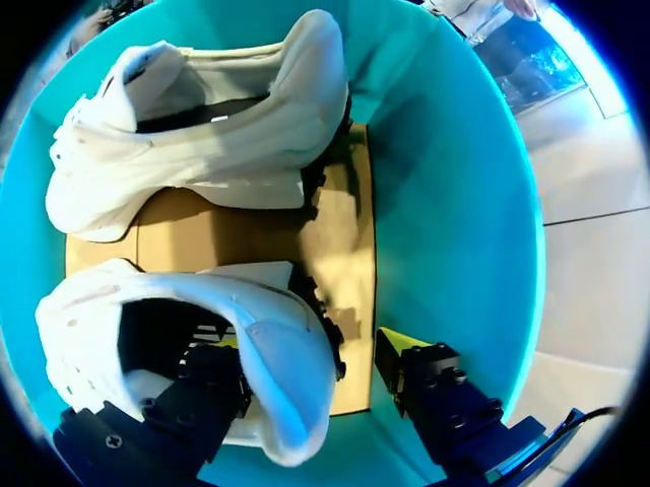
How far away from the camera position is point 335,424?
144mm

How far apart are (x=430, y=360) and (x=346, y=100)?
12.7 cm

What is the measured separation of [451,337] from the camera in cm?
8.6

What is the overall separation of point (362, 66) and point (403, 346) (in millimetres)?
176

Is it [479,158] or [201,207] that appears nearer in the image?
[479,158]

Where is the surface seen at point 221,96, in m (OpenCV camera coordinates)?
(-0.072, -0.108, 0.112)

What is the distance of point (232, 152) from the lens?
0.295 feet

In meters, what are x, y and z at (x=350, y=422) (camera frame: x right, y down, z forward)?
(0.025, 0.158, 0.147)

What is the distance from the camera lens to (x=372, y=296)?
173mm

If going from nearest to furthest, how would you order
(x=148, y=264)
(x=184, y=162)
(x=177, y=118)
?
(x=184, y=162), (x=177, y=118), (x=148, y=264)

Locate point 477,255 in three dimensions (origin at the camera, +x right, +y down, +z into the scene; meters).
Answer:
(0.066, 0.003, 0.074)

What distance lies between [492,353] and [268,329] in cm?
8.8

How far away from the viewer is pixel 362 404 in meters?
0.163

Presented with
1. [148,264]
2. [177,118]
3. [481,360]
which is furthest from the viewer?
[148,264]

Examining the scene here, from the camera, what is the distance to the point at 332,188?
17.3 centimetres

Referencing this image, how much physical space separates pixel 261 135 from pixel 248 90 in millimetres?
65

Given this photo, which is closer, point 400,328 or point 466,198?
point 466,198

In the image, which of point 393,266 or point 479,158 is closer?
point 479,158

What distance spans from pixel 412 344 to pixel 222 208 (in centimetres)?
15.8

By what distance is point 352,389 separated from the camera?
0.163 meters

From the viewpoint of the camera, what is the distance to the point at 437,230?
102mm

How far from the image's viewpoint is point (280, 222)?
0.163m
